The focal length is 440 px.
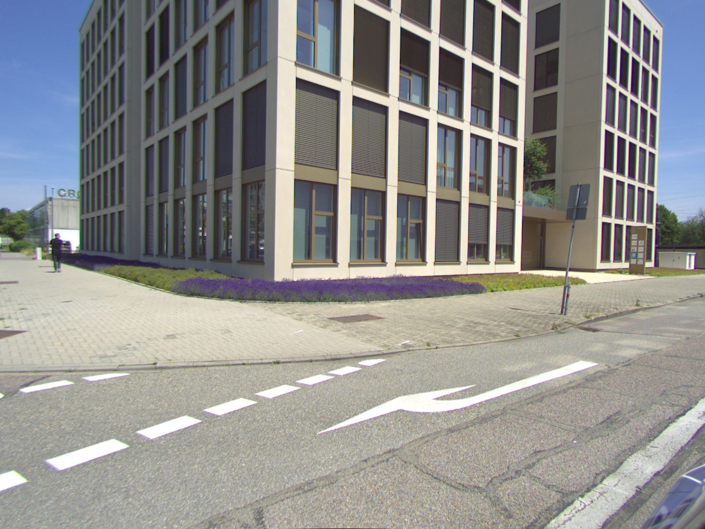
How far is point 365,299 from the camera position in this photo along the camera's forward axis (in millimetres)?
12792

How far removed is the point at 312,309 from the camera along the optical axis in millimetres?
10957

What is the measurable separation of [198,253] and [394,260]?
994 centimetres

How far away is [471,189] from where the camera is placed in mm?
23136

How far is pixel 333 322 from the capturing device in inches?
370

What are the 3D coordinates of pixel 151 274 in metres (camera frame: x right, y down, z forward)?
(-7.46, 0.36, 16.08)

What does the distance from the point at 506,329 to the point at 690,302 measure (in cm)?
1092

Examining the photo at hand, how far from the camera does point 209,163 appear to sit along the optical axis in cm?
1953

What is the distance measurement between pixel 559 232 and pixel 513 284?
21051 mm

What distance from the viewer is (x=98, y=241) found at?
127 ft

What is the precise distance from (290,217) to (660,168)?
42.8 meters

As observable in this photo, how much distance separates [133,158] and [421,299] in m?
26.1

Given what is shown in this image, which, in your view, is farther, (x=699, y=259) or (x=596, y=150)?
(x=699, y=259)

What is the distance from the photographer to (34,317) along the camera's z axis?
898 centimetres

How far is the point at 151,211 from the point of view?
87.6 ft

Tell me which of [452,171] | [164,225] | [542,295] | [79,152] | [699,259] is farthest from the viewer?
[699,259]

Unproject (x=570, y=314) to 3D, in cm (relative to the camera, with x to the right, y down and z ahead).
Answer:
(574, 128, 1167)

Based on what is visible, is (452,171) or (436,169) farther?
(452,171)

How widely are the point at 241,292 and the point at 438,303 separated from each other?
5.73m

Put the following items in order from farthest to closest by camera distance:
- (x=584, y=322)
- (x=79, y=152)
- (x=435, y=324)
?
1. (x=79, y=152)
2. (x=584, y=322)
3. (x=435, y=324)

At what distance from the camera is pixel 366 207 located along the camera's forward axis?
60.2 ft

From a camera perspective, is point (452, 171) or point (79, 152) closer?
point (452, 171)

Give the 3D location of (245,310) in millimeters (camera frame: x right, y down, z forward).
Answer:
(-2597, 1070, 10583)
